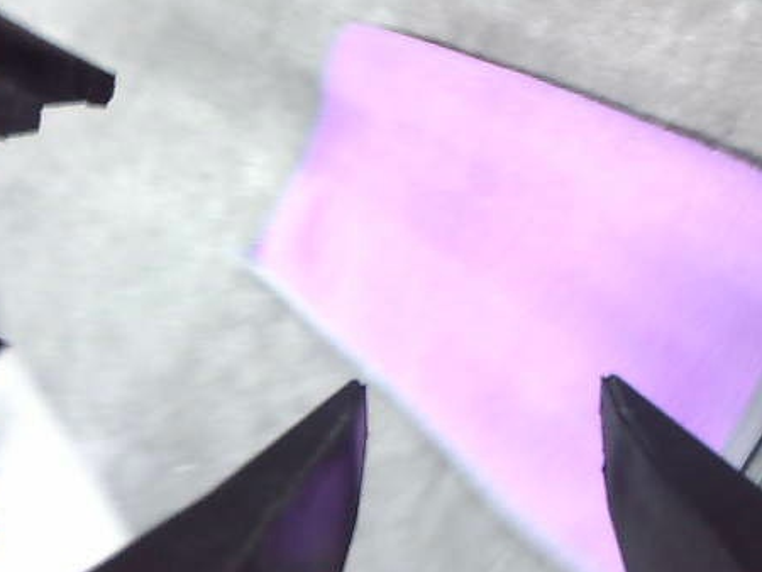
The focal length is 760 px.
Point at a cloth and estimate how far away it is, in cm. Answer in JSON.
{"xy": [551, 268], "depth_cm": 25.3}
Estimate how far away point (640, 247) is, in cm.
23.3
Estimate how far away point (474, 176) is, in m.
0.278
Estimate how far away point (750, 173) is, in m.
0.214
